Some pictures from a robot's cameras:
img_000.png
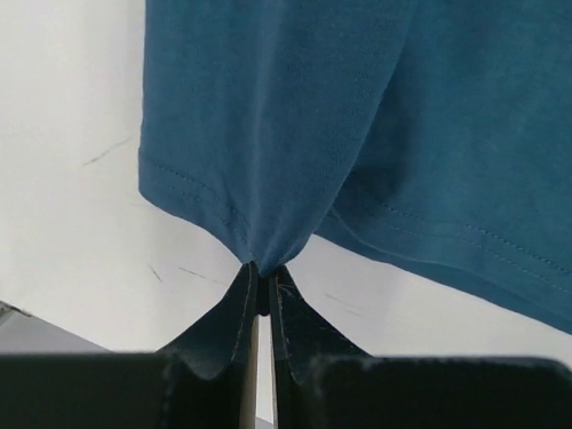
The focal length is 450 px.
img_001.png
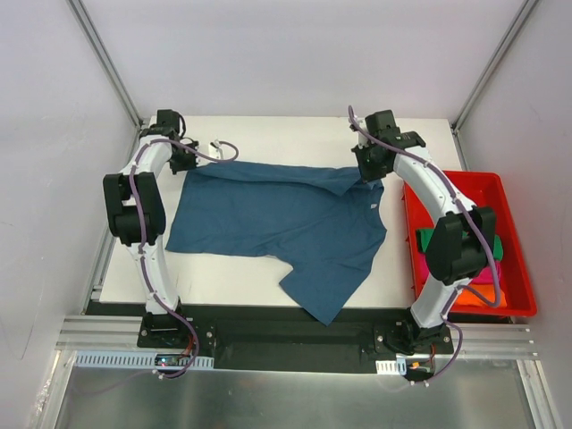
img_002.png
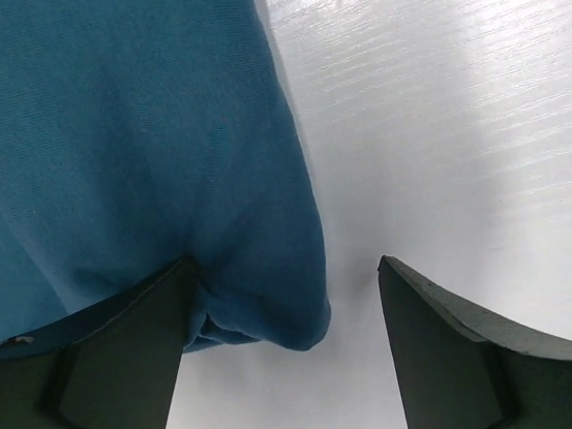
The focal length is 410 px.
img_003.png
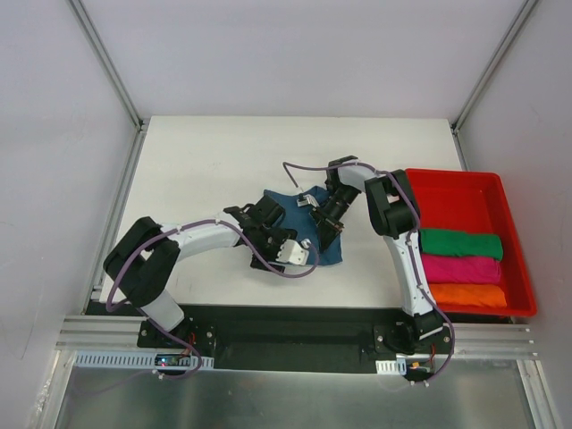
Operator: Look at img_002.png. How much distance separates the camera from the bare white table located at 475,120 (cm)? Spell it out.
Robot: Thirteen centimetres.
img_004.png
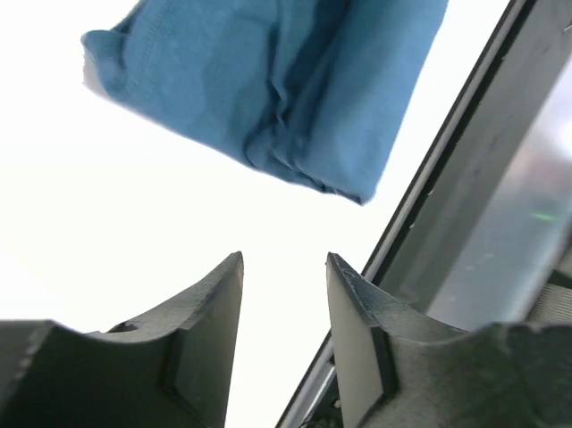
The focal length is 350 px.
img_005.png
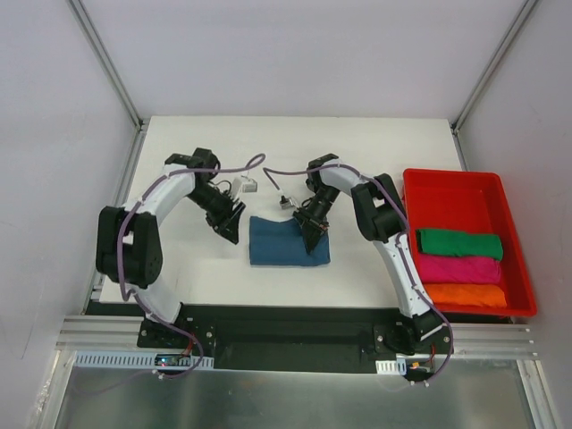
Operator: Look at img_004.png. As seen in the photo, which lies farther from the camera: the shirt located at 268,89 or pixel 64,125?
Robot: The shirt located at 268,89.
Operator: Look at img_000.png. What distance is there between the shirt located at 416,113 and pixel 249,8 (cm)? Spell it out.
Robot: Seven centimetres.
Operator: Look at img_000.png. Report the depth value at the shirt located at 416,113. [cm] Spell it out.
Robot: Sixteen centimetres.
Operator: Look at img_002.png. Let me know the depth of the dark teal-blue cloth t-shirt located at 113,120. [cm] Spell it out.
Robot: Thirteen centimetres.
